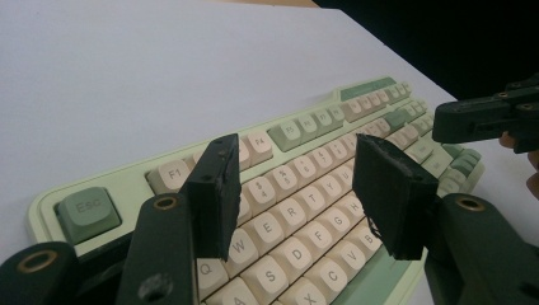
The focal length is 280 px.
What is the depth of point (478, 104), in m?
0.174
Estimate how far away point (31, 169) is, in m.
0.148
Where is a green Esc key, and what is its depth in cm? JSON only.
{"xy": [85, 212], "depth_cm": 10.8}
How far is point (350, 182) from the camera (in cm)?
18.8
